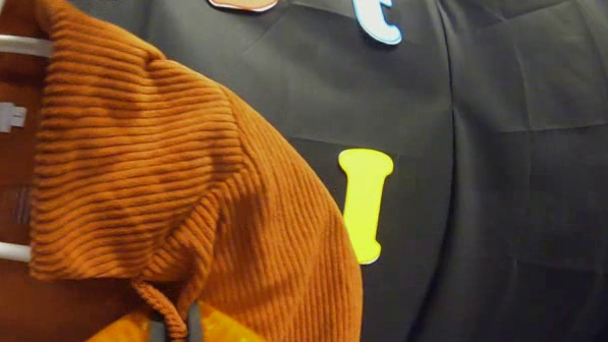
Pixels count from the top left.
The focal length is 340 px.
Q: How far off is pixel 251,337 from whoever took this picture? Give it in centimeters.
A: 10.2 cm.
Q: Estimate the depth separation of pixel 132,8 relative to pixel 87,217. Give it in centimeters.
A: 49.4 cm.
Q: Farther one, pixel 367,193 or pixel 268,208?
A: Pixel 367,193.
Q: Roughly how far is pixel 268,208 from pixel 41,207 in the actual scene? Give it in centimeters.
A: 8.5 cm.
